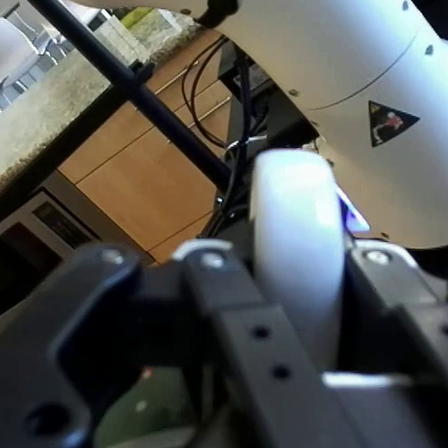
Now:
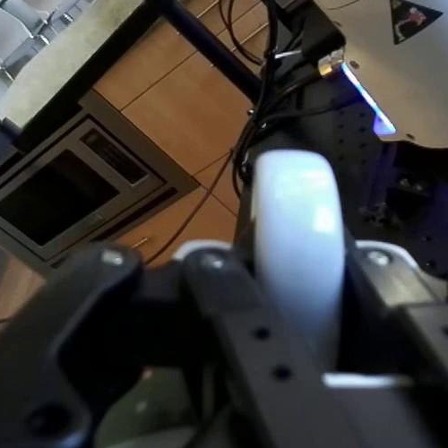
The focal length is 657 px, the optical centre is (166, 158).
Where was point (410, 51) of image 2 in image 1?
[387, 153]
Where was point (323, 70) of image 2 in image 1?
hidden
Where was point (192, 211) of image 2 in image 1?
hidden
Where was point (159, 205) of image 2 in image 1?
hidden
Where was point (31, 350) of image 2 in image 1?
on the gripper
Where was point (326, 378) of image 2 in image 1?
on the gripper
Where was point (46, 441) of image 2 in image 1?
on the gripper
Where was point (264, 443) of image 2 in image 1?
on the gripper
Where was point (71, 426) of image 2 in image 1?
on the gripper
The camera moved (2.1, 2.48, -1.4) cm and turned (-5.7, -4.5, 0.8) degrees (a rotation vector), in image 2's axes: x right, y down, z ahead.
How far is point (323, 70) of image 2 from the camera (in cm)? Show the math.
Match in image 1: hidden, so can't triangulate
Depth ≈ 63.4 cm
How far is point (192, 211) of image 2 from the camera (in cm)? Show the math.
Match in image 1: hidden, so can't triangulate
Depth ≈ 206.9 cm
